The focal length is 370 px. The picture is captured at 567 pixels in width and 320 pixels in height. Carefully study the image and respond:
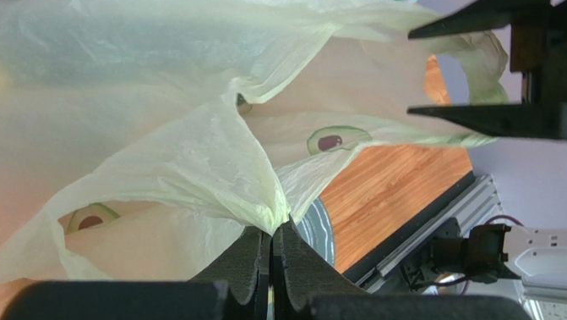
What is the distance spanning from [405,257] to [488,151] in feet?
1.285

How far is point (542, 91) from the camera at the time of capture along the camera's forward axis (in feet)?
0.777

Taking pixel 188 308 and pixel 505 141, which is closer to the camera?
pixel 188 308

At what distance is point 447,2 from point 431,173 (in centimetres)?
38.6

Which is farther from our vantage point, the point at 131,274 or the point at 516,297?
the point at 516,297

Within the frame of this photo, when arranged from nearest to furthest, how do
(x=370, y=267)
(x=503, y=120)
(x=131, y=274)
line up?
(x=503, y=120) < (x=131, y=274) < (x=370, y=267)

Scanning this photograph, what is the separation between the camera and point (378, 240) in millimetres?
603

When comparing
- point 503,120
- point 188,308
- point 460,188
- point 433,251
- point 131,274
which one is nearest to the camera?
point 188,308

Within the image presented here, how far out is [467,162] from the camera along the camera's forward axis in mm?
820

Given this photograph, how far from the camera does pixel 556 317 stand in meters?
0.898

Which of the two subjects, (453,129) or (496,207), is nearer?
(453,129)

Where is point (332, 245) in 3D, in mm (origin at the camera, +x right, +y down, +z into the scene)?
(69, 122, 517)

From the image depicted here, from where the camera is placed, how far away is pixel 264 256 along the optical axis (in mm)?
94

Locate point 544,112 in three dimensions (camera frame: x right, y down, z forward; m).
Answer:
(0.160, -0.029, 0.226)

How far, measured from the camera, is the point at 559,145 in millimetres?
752

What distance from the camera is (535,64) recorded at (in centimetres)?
24.6

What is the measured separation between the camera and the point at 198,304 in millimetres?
32

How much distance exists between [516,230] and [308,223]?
32.2 centimetres

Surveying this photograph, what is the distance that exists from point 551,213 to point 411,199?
1.266 ft

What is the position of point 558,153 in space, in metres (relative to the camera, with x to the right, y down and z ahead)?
(0.565, -0.013, 0.758)

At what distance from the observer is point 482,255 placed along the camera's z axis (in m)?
0.573

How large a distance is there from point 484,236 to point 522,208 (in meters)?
0.350

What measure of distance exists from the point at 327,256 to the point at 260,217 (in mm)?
411
